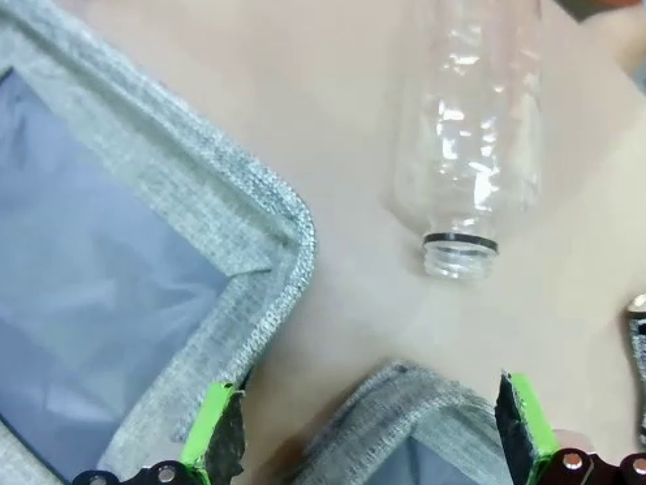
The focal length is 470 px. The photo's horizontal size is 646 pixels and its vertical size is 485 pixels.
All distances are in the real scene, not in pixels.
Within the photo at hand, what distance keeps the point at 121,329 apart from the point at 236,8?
220 millimetres

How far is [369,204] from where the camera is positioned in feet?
0.94

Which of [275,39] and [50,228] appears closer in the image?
[50,228]

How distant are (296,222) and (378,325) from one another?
0.388ft

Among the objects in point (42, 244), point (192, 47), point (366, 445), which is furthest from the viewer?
point (192, 47)

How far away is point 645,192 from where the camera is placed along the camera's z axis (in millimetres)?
319

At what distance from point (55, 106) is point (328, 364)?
0.761ft

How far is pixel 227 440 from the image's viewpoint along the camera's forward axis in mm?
118

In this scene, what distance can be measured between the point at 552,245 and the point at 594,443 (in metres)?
0.15

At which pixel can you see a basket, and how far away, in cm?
[382,399], 20.1 cm

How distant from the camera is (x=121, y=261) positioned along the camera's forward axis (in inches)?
10.00

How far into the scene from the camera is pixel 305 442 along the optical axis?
25.9 centimetres

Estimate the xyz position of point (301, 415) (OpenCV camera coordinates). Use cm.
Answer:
(-1.3, 10.0, 26.1)

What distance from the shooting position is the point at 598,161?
31.6 centimetres

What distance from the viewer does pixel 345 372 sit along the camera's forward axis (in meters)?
0.27

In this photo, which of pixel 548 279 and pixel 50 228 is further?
pixel 548 279

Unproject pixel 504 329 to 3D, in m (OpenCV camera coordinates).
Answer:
(0.117, 0.055, 0.285)

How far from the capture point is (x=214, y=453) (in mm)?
107
